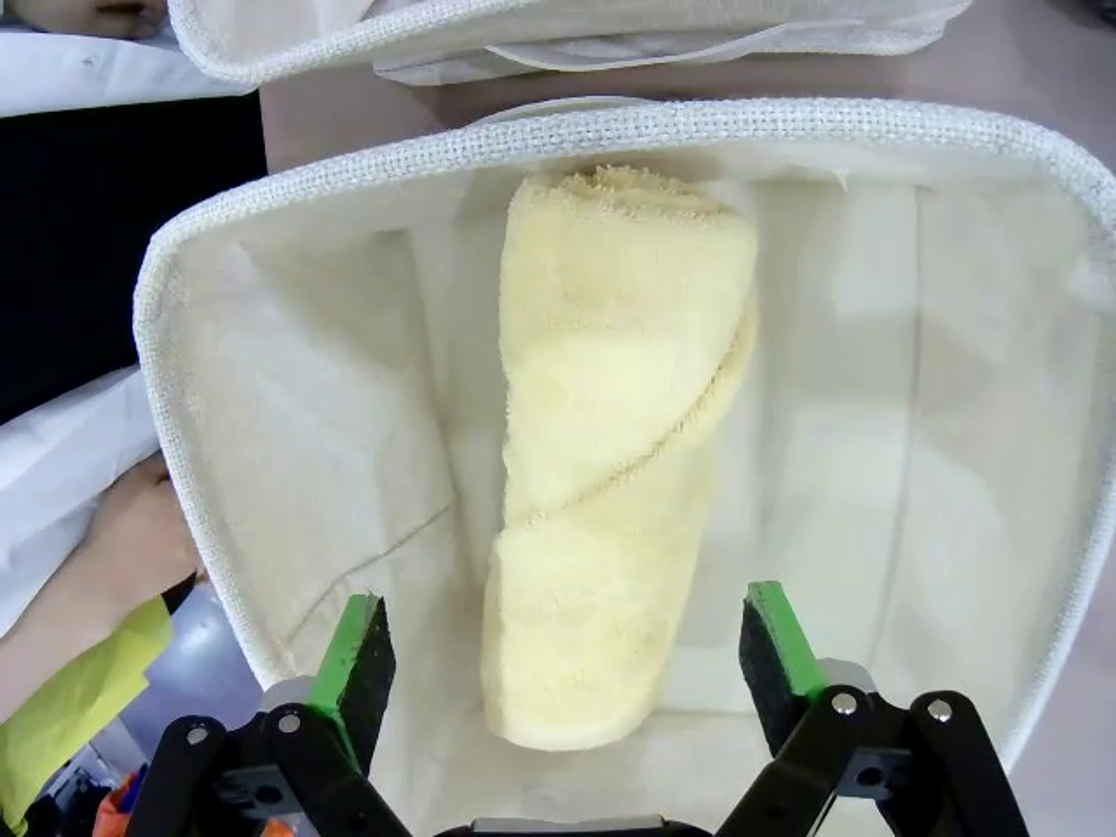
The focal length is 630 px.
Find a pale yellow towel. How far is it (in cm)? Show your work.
Position in the image: (611, 454)
Endpoints: (503, 451), (716, 470)
Span in pixels = √((716 - 503)² + (470 - 451)²) = 214 px
Real span ≈ 6.7 cm
Depth = focal length · real span / span in pixels = 630 · 6.7 / 214 = 19.7 cm
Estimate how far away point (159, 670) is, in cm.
211.9
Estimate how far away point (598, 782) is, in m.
0.274
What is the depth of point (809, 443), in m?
0.236
